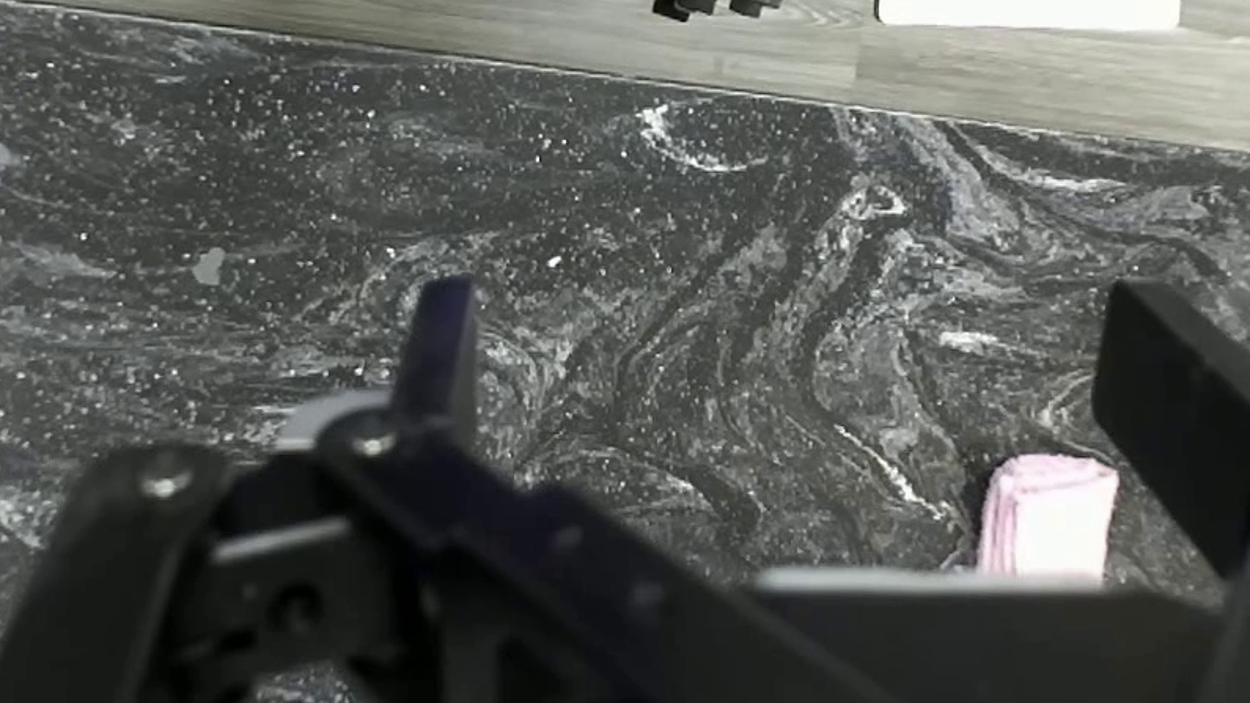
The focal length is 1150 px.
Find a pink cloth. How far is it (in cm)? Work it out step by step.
Pixel: (1052, 494)
Endpoints: (984, 509), (1109, 523)
Size in the image = sqrt((1109 - 984)^2 + (523 - 509)^2) = 126 px
True size ≈ 7.1 cm
Distance from the camera = focal length * true size / size in the image = 1150 * 7.1 / 126 = 64.8 cm
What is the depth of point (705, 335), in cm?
56.4
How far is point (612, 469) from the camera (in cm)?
56.2
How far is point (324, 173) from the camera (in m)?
0.50
